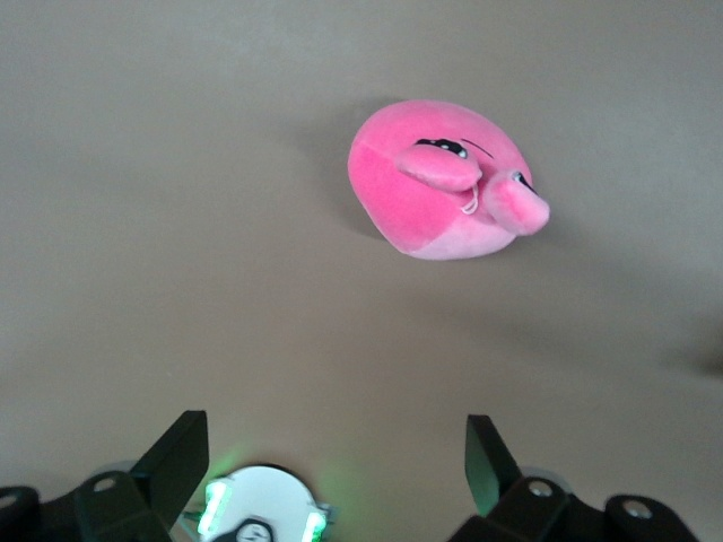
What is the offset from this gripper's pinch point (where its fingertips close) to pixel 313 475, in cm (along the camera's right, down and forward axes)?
(-6.5, 23.3, 47.9)

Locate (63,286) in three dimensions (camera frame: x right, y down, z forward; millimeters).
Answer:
(-402, 14, 579)

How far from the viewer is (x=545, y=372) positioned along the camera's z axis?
553 millimetres

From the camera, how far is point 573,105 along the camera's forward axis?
17.73 inches

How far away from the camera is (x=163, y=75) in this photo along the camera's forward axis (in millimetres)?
479

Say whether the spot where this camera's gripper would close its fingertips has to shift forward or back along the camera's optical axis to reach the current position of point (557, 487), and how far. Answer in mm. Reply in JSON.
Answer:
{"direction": "back", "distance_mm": 58}

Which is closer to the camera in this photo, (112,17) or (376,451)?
(112,17)

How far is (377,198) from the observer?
38.2cm

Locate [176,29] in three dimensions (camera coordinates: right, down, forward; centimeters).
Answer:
(-20.0, -26.2, 46.2)

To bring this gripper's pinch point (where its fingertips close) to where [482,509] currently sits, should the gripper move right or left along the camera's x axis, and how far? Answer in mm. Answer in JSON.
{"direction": "right", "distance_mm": 45}

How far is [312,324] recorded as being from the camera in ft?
1.84

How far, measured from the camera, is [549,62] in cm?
43.9

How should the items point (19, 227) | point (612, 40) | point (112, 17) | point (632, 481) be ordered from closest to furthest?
point (612, 40) < point (112, 17) < point (19, 227) < point (632, 481)

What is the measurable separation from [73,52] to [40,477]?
643 millimetres

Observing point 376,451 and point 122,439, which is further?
point 122,439

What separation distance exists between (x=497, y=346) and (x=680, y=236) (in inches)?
9.31

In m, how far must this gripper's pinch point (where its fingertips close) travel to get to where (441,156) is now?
0.22

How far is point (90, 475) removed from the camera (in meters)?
0.69

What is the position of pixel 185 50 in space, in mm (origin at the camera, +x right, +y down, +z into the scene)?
(-193, -243, 468)

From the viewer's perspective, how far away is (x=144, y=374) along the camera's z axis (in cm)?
61.3

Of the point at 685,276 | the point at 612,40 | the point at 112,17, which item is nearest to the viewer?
the point at 612,40

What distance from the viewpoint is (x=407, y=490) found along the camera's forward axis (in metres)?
0.64

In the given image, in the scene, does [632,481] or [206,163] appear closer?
[206,163]

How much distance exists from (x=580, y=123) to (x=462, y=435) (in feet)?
1.35

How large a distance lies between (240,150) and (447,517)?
23.05 inches

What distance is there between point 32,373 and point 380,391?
1.663ft

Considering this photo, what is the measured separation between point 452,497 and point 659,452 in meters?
0.28
